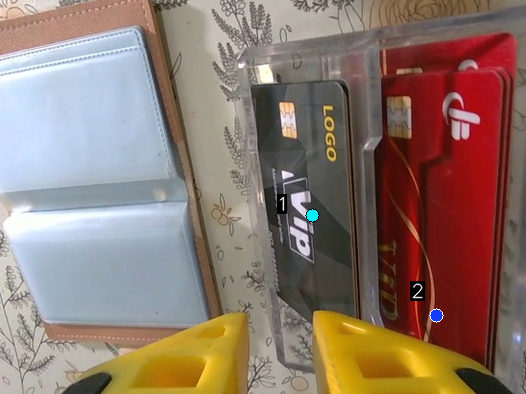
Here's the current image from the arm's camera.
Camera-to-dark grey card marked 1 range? 11.8 cm
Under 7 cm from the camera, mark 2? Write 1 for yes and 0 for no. 0
